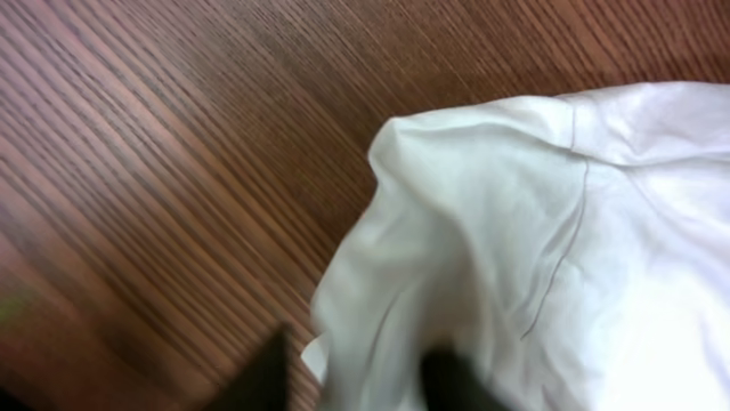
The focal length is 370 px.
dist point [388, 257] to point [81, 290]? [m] Approx. 0.165m.
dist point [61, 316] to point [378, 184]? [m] Approx. 0.191m.
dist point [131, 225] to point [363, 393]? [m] Approx. 0.148m.
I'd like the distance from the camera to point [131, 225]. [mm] Approx. 180mm.
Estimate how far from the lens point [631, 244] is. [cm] Approx. 16.6cm.
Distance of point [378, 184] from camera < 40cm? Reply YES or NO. YES.
